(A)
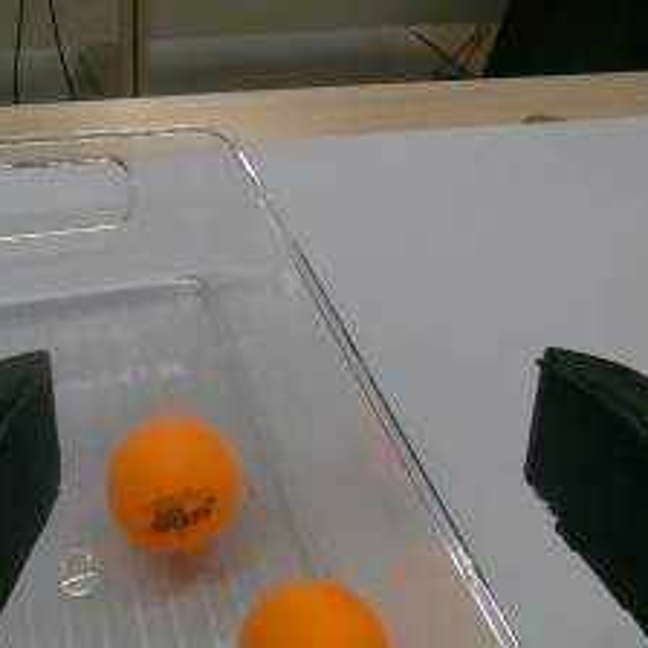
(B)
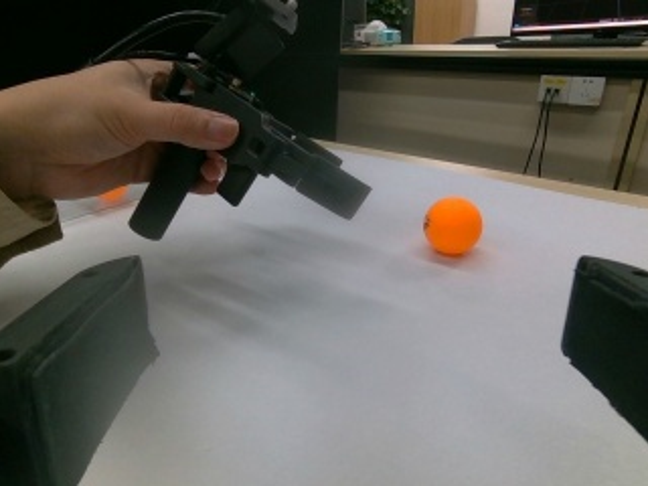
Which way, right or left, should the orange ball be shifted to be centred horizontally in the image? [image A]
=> right
